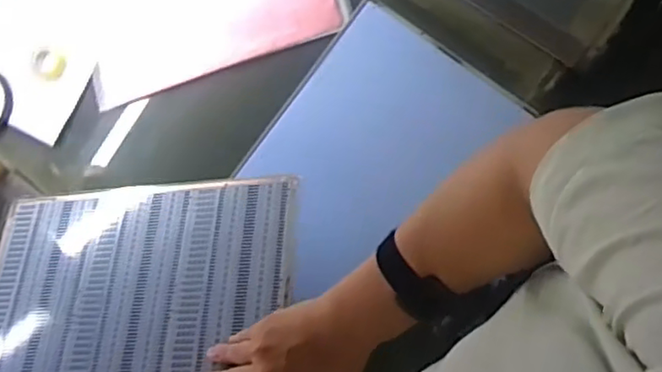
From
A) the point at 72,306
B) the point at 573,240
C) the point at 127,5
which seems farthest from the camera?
the point at 127,5

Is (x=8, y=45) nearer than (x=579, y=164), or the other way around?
(x=579, y=164)

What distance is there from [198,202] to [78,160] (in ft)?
0.790

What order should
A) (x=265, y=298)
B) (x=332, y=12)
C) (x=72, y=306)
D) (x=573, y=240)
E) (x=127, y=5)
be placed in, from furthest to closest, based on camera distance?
(x=127, y=5) → (x=332, y=12) → (x=72, y=306) → (x=265, y=298) → (x=573, y=240)

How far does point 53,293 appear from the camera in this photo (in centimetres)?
66.3

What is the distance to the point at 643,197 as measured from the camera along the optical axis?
0.239 meters

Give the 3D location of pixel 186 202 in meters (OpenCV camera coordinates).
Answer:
(-0.142, 0.015, 0.641)

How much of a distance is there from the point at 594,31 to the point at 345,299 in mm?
414

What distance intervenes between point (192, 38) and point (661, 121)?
63.9 cm

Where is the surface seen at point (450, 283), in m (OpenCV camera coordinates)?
(0.080, 0.064, 0.415)

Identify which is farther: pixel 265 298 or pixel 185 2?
pixel 185 2

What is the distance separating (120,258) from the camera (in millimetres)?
643

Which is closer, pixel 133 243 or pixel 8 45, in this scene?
pixel 133 243

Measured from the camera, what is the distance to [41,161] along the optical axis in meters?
0.782

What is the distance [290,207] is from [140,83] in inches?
11.33

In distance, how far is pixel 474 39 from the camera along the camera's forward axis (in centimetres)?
67.3

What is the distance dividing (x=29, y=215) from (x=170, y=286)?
0.189 metres

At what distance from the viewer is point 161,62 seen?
78.3 cm

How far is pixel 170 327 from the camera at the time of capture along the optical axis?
0.596 meters

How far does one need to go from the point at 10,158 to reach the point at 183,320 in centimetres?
35.5

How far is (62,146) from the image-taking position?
2.569 ft

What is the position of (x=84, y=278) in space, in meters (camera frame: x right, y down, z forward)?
(-0.235, 0.088, 0.640)

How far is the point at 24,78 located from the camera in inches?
31.02
